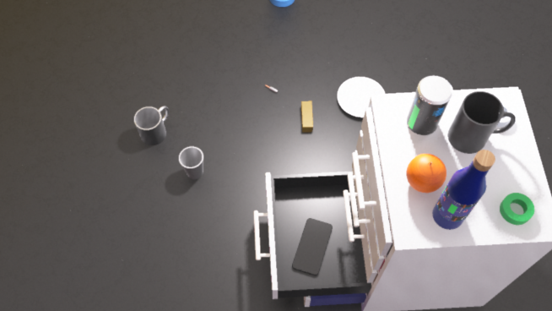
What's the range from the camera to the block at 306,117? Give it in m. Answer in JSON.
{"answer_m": 1.79}
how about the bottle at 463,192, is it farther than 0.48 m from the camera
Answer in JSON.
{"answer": true}
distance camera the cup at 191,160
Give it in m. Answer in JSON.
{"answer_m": 1.72}
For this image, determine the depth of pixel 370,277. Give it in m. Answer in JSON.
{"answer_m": 1.34}
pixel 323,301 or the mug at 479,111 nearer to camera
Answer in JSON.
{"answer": "mug at 479,111"}
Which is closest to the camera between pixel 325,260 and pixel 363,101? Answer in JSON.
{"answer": "pixel 325,260"}
